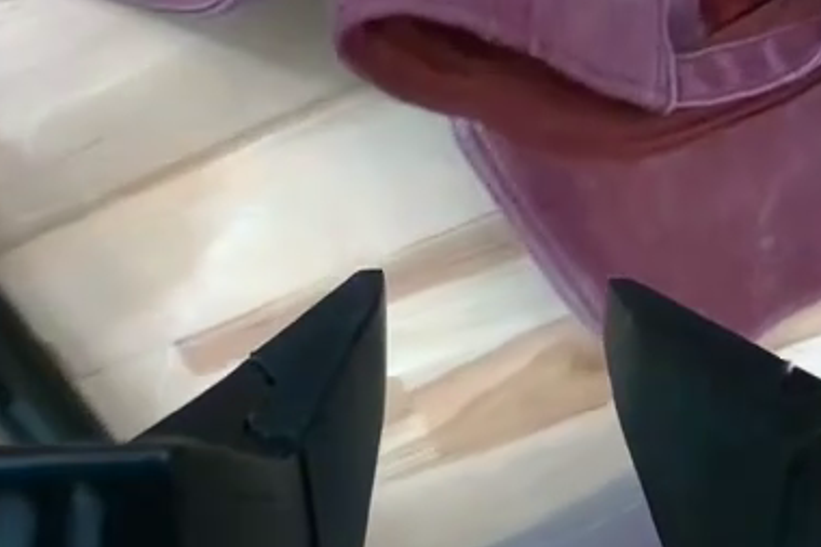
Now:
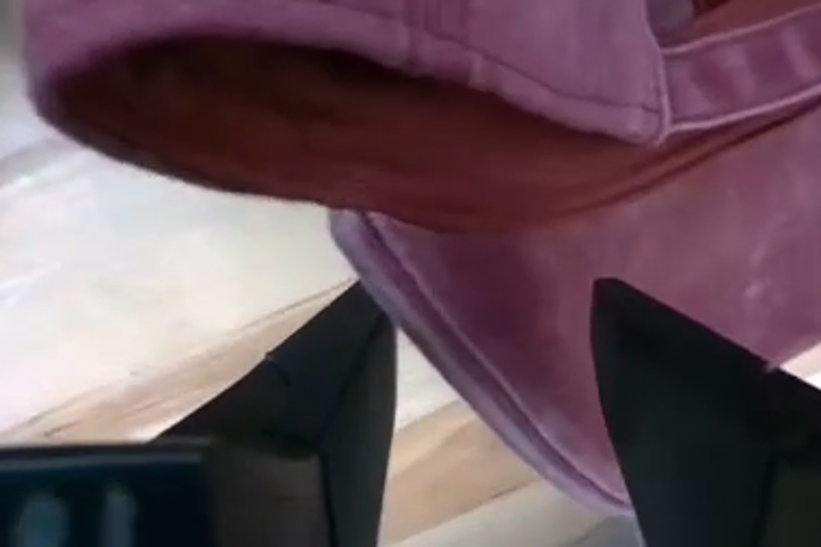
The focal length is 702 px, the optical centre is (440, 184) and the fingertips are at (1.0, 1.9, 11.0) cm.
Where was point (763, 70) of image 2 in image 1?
[746, 68]
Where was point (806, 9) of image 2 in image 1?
[782, 29]
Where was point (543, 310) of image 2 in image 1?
[607, 234]
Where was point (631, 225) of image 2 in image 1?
[661, 176]
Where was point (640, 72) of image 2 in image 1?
[655, 64]
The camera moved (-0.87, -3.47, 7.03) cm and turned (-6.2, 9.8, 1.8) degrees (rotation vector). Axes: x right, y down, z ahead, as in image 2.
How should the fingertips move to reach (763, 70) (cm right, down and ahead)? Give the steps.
In image 1: (746, 68)
Lens distortion: small
Corrected for the turn = (746, 68) rotated by (6.2, -9.8, -1.8) degrees = (612, -10)
Parallax in x = 612 - 763 = -151 px
Pixels from centre = 612 - 440 = 172 px
Depth = (focal length * move right - pixels from centre * move ahead) / parallax = (702 * (-0.87) - 172 * 7.03) / (-151) = (-610.74 - 1209.16) / (-151) = -1819.9 / (-151) = 12.1 cm
Right of the camera = (x - centre x) * depth / focal length = (763 - 440) * 12.1 / 702 = 5.6 cm
Down from the camera = (y - centre y) * depth / focal length = (70 - 184) * 12.1 / 702 = -2.0 cm
Offset = (right, down, depth) - fingertips = (5.6, -2.0, 12.1) - (1.0, 1.9, 11.0) = (4.6, -3.9, 1.1) cm
Would the fingertips close on that exact spot? no
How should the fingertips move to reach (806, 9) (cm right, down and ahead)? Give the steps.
In image 1: (782, 29)
Lens distortion: small
Corrected for the turn = (782, 29) rotated by (6.2, -9.8, -1.8) degrees = (645, -49)
Parallax in x = 645 - 806 = -161 px
Pixels from centre = 645 - 440 = 205 px
Depth = (focal length * move right - pixels from centre * move ahead) / parallax = (702 * (-0.87) - 205 * 7.03) / (-161) = (-610.74 - 1441.15) / (-161) = -2051.89 / (-161) = 12.7 cm
Right of the camera = (x - centre x) * depth / focal length = (806 - 440) * 12.7 / 702 = 6.6 cm
Down from the camera = (y - centre y) * depth / focal length = (9 - 184) * 12.7 / 702 = -3.2 cm
Offset = (right, down, depth) - fingertips = (6.6, -3.2, 12.7) - (1.0, 1.9, 11.0) = (5.6, -5.1, 1.7) cm
Would the fingertips close on that exact spot? no
